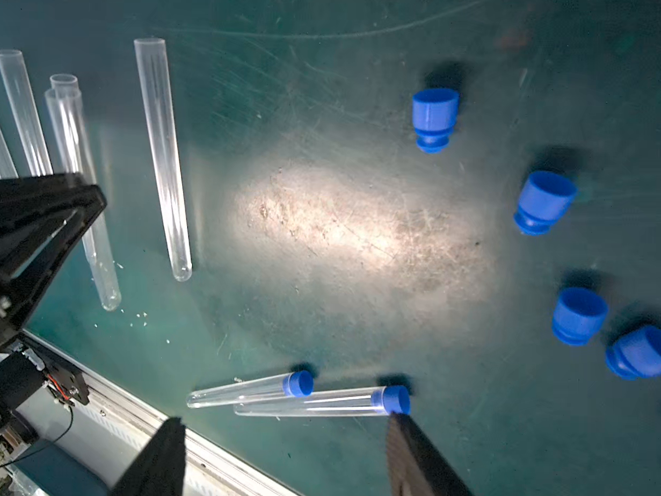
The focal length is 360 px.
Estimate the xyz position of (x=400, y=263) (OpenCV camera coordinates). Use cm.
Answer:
(3.4, 0.6, 19.0)

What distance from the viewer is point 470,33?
135 millimetres

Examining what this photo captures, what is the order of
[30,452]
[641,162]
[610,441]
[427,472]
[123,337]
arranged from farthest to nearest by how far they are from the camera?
[30,452] > [123,337] > [610,441] > [641,162] > [427,472]

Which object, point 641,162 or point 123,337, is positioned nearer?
point 641,162

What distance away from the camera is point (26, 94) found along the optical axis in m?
0.233

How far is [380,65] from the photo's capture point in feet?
0.488

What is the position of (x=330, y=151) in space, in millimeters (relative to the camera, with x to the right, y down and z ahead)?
(-1, -43, 174)

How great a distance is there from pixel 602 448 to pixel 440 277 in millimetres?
111

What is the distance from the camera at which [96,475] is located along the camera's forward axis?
0.645 m

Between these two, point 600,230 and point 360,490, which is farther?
point 360,490

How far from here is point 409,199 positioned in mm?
172

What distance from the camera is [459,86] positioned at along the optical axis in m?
0.144

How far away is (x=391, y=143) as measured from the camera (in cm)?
16.2

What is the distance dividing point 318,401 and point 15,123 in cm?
31.1

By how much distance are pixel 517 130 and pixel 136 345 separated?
1.193 feet

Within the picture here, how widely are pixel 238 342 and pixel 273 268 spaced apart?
0.085 meters

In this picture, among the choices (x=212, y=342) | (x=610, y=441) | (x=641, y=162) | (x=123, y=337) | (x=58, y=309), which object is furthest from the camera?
(x=58, y=309)

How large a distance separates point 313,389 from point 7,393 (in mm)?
467

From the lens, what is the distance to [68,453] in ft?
2.179

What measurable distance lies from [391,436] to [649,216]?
0.120 metres

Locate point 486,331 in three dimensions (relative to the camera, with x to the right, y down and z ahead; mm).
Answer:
(74, 37, 191)

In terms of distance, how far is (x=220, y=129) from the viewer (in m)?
0.190

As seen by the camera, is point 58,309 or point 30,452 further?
point 30,452
